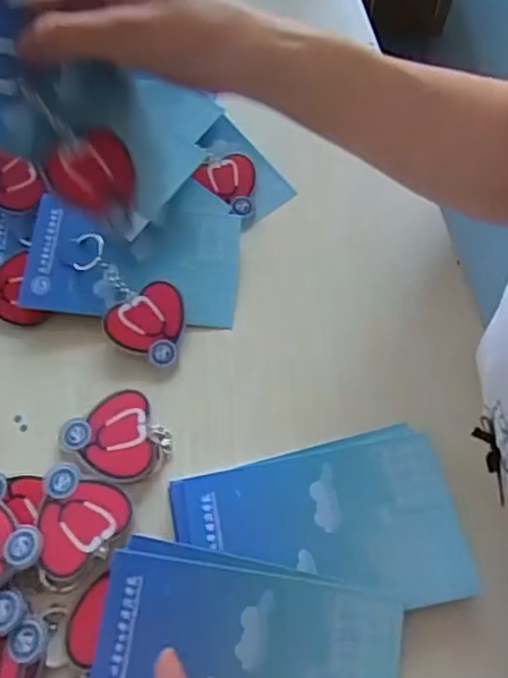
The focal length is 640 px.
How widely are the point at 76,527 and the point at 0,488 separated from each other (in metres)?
0.051

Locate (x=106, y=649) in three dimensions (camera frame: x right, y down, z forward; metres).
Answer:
(-0.070, 0.143, 0.328)

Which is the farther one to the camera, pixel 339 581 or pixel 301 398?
pixel 301 398

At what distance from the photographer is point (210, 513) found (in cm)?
35.1

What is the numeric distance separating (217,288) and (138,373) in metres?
0.076

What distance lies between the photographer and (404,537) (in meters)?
0.345

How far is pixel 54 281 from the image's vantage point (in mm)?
409

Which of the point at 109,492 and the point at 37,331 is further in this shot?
the point at 37,331

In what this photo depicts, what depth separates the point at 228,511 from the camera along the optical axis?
0.351 m

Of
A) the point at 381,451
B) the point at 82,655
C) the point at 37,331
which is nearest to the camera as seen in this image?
the point at 82,655

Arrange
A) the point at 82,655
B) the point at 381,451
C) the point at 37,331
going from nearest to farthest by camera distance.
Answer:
the point at 82,655 < the point at 381,451 < the point at 37,331

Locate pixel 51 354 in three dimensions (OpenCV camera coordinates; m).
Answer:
(-0.128, 0.008, 0.409)

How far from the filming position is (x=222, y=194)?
445 millimetres

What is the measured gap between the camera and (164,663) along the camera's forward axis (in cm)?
28.8

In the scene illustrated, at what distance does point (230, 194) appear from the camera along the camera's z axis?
447mm

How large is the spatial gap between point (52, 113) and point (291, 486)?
22.5cm

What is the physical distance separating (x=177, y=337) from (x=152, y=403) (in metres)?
0.044

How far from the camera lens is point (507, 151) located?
372 mm

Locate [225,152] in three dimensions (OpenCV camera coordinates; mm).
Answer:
(-22, -139, 460)

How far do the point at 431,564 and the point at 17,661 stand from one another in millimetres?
201

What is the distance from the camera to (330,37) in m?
0.303

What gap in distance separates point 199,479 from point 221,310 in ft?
0.361
